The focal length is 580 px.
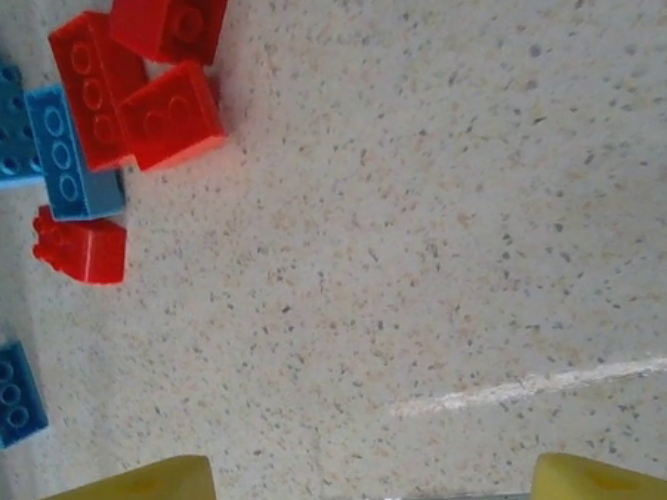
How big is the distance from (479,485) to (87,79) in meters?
0.245

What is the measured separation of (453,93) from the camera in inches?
7.90

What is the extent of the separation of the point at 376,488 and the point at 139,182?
18.8 centimetres

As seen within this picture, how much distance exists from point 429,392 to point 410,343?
2.2 centimetres

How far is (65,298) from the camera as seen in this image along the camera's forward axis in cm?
35.7

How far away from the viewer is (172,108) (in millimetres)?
243

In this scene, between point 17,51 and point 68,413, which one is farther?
point 68,413

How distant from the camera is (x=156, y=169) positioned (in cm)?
26.1

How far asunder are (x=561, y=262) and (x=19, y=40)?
30.2cm

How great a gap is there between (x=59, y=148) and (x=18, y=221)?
99 millimetres

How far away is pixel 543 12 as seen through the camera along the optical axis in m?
0.179

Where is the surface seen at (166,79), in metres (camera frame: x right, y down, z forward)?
(-0.067, -0.069, 0.240)

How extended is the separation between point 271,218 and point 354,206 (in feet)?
0.141

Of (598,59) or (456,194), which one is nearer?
(598,59)

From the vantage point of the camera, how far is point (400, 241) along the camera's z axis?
0.738 ft

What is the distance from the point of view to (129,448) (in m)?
0.360

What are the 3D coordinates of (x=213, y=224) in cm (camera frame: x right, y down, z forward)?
(-5.6, -1.2, 27.7)

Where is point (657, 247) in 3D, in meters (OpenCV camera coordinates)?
(0.102, -0.001, 0.176)

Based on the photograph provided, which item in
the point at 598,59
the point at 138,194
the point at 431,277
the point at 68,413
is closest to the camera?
the point at 598,59

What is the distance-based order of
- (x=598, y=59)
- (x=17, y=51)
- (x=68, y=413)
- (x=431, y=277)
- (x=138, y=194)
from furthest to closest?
(x=68, y=413) → (x=17, y=51) → (x=138, y=194) → (x=431, y=277) → (x=598, y=59)

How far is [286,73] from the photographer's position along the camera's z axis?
0.235 metres

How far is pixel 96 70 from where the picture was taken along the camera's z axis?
26.4cm
